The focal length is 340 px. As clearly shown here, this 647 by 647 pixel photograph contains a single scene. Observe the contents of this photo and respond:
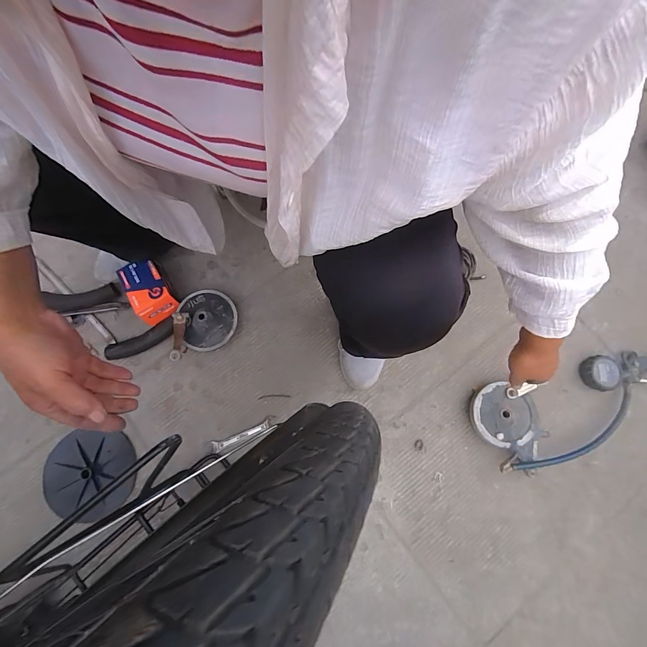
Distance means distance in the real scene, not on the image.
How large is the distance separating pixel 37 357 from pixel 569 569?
90.3 centimetres

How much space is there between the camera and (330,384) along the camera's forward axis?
71.9cm

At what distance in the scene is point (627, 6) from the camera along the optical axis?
15.0 centimetres

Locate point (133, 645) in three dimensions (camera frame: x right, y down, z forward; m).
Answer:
(-0.035, 0.060, 0.064)

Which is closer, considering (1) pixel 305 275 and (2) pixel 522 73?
(2) pixel 522 73

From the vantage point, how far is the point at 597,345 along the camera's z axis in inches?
29.69

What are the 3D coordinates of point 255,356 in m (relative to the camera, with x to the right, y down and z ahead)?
(-0.146, 0.071, 0.738)

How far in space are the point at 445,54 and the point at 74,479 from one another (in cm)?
85.2

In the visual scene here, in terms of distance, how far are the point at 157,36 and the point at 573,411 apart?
0.866 metres

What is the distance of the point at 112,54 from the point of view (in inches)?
8.22

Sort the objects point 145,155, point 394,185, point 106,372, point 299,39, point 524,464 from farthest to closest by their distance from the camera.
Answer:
1. point 524,464
2. point 106,372
3. point 145,155
4. point 394,185
5. point 299,39

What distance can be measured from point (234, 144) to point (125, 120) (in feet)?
0.268

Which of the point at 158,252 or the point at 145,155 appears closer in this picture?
the point at 145,155

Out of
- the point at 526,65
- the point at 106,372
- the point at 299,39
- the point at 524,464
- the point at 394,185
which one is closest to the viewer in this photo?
the point at 299,39

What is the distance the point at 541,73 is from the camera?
0.174 m

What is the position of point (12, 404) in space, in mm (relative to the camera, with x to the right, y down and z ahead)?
(-642, 167, 711)

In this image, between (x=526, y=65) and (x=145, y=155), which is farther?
(x=145, y=155)

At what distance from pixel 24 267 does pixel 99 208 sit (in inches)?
18.24

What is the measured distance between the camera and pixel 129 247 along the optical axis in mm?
739

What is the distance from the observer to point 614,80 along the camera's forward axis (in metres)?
0.174

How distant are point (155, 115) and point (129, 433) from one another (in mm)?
644

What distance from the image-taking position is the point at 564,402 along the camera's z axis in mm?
716

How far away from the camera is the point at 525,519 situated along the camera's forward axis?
675mm
